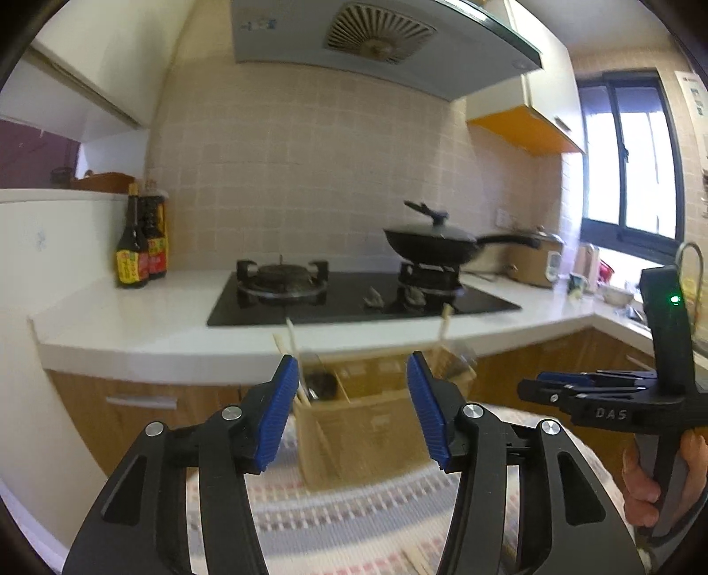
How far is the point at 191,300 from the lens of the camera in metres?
0.511

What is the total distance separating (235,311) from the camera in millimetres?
459

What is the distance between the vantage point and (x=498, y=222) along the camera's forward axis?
1150 millimetres

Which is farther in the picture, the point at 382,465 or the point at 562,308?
the point at 562,308

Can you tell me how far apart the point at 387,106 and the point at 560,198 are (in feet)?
3.171

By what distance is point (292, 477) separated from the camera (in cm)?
26.9

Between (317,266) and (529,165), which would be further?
(529,165)

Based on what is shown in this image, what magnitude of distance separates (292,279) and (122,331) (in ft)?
1.266

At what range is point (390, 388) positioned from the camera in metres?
0.309

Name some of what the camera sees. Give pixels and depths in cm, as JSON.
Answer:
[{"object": "lidded black wok", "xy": [434, 243], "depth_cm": 64.4}, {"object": "white counter", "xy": [132, 319], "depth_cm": 37.5}, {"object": "patterned cloth", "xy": [354, 521], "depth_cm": 21.5}, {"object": "black gas hob", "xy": [354, 301], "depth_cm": 57.9}, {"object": "tan divided utensil holder", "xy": [358, 424], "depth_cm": 22.7}, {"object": "rice cooker", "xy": [536, 261], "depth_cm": 96.4}]

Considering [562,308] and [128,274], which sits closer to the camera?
[128,274]

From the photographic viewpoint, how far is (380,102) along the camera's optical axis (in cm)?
83.9

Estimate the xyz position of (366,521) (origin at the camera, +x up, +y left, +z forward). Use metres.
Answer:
(-0.245, -0.014, 0.215)

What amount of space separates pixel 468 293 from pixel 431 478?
1.888 ft

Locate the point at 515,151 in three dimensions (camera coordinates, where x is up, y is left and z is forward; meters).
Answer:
(0.732, -0.832, 1.081)

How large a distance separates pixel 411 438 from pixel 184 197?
0.913 m

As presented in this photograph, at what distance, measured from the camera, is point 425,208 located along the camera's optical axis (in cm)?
65.9

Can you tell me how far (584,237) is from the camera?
3.677 ft
